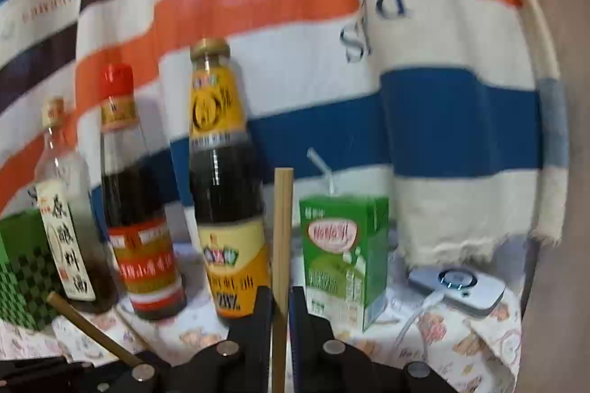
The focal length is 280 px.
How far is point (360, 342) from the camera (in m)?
0.205
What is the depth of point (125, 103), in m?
0.208
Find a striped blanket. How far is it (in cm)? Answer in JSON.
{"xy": [394, 48], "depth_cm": 12.3}
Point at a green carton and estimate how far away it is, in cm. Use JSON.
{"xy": [344, 230], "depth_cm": 20.1}
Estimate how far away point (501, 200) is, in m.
0.144
